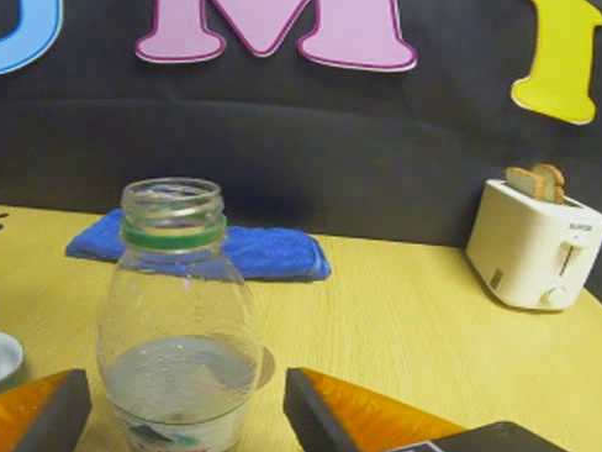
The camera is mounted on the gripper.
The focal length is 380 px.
Measure the spot at (290,336) to the spot at (459,220), straight line. Give it in mm. 409 mm.
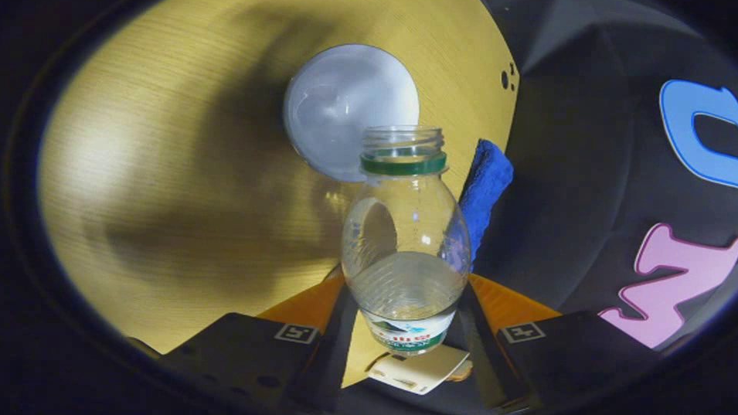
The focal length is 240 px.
Measure the spot at (579,219) to the spot at (419,28), straight line. Give it in mm. 451 mm.
